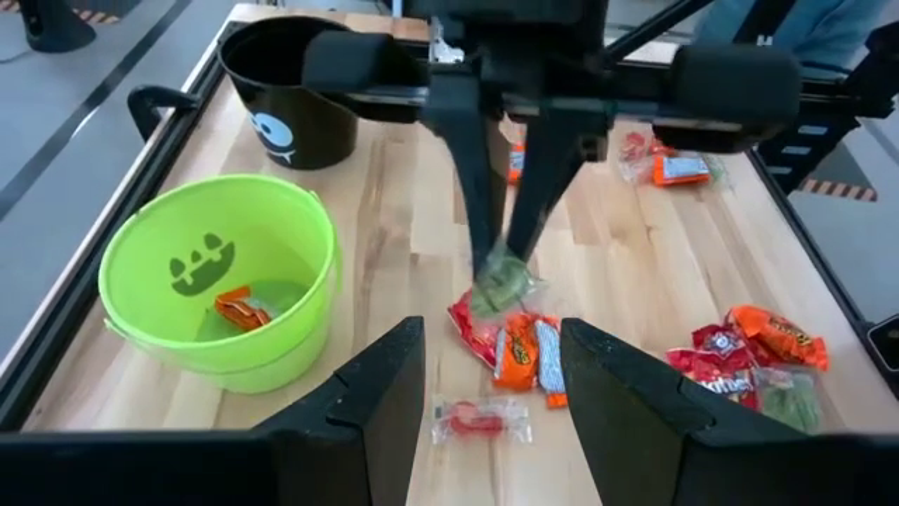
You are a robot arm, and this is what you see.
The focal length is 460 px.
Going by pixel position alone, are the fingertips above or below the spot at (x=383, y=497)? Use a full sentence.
In the shot, the fingertips are above the spot at (x=383, y=497).
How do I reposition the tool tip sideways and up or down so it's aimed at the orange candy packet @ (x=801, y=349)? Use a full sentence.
Before approaching the orange candy packet @ (x=801, y=349), the arm must first move 30.8 cm right and 16.5 cm down.
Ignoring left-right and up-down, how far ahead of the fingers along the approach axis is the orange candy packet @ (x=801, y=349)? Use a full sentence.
The remaining forward travel before the fingers are even with the orange candy packet @ (x=801, y=349) is 26.4 cm.
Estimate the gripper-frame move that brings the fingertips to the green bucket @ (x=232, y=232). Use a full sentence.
The hand-frame displacement from the fingertips to the green bucket @ (x=232, y=232) is 19.6 cm left, 5.5 cm down and 26.7 cm forward.
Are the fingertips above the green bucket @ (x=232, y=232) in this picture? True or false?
False.
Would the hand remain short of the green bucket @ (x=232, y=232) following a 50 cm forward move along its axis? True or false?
False
